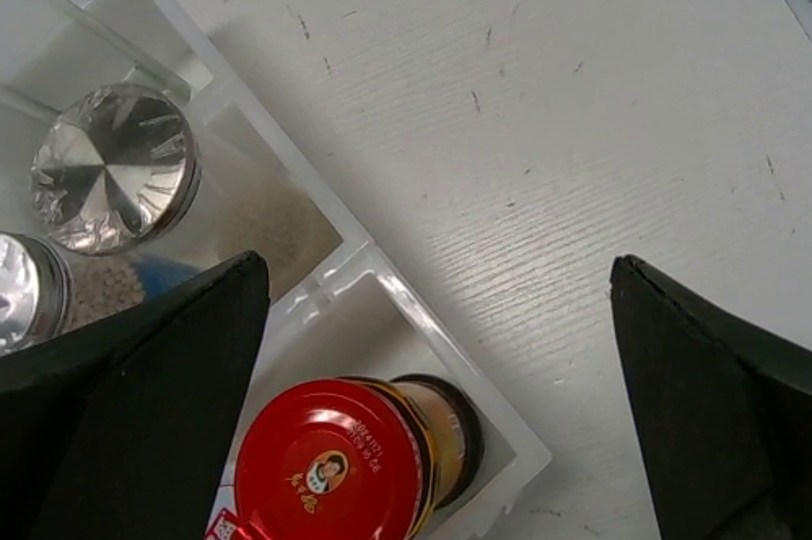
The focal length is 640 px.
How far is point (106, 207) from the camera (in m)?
0.24
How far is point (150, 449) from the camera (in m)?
0.09
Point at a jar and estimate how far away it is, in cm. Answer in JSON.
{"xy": [340, 472], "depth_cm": 21.1}
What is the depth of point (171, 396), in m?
0.10
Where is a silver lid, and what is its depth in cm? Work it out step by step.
Pixel: (116, 163)
Edges: (36, 207), (191, 130)
Span in the image = √((191 - 36)² + (207 - 130)²) = 173 px
Physical span ≈ 6.8 cm
Depth = focal length · physical span / span in the image = 640 · 6.8 / 173 = 25.2 cm
